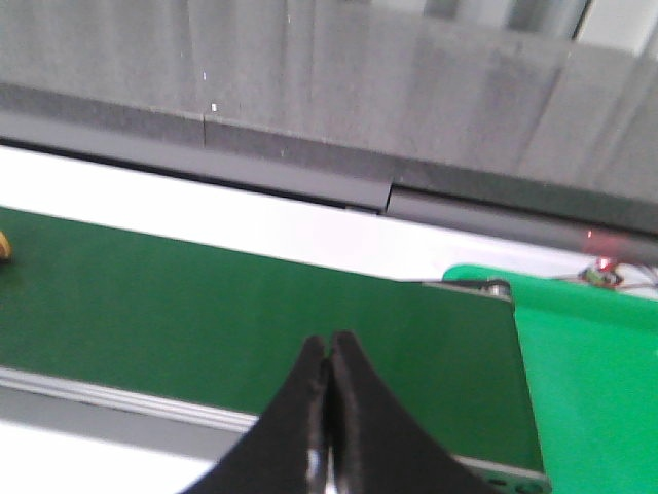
[INFO] larger camera distance point (174, 376) or point (587, 434): point (587, 434)
[INFO] point (379, 331) depth from viewpoint: 38.6 centimetres
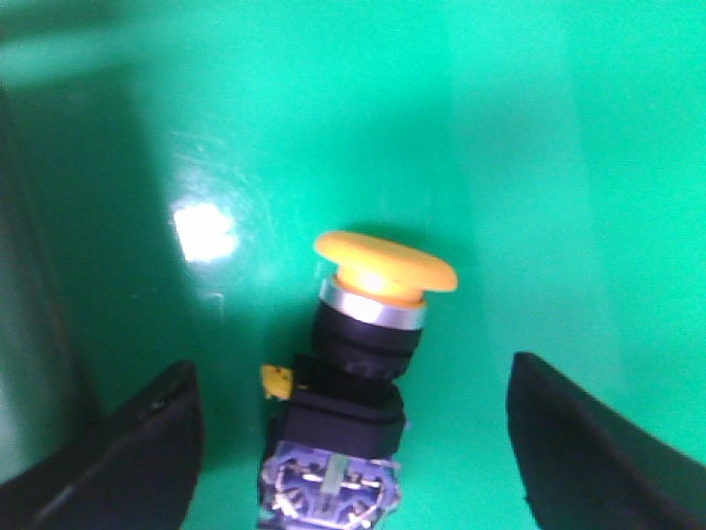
[INFO] larger camera distance point (21, 329) or point (212, 407): point (212, 407)
[INFO] point (244, 159) depth from viewpoint: 13.0 centimetres
